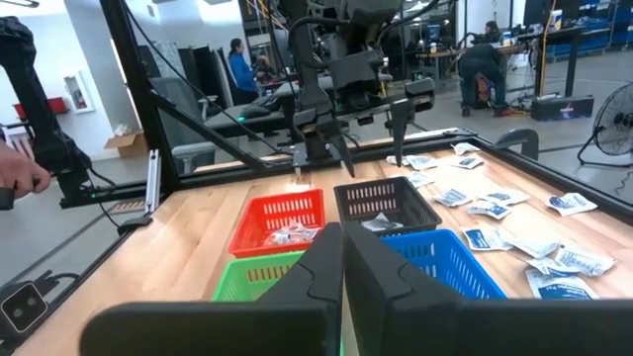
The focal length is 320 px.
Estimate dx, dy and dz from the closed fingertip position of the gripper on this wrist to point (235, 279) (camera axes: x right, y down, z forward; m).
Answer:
(-0.093, 0.086, 0.227)

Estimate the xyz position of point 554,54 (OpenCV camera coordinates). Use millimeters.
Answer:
(3082, -1600, 4087)

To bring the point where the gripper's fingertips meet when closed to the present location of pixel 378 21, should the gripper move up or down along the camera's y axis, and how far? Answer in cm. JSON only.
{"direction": "up", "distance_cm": 20.5}

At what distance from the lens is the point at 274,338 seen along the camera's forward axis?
0.115 ft

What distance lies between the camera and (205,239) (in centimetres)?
52.2

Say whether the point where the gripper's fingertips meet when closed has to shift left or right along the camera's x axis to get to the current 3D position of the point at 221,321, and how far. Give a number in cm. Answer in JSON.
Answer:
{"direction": "left", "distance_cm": 2.1}

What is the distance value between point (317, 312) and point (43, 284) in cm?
55.2

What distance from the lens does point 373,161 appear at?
75.7 centimetres

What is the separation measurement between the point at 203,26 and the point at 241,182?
3.583 metres

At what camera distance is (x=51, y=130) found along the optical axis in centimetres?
59.8

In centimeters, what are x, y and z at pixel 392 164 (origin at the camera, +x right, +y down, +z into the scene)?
(17.3, -3.3, 71.7)

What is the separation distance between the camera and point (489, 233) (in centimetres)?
41.3

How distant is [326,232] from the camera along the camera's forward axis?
3.66 inches

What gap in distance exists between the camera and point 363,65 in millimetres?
362

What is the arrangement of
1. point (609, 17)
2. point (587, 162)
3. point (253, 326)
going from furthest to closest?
point (609, 17)
point (587, 162)
point (253, 326)

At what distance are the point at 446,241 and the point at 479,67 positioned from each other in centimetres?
406.9

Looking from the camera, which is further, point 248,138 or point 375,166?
point 248,138

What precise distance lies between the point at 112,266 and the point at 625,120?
323.5 centimetres

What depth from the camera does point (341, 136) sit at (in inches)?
16.27

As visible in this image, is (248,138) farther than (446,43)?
No

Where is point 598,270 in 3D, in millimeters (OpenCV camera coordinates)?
(286, 92, 320)

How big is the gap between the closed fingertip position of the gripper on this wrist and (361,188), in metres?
0.393

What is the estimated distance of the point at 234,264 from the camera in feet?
1.113

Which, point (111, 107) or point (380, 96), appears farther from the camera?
point (111, 107)

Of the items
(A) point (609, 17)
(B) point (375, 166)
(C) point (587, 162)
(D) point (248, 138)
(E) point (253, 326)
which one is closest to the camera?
(E) point (253, 326)

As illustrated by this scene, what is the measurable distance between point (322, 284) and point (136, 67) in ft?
2.468

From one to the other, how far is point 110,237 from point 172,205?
13.3 cm
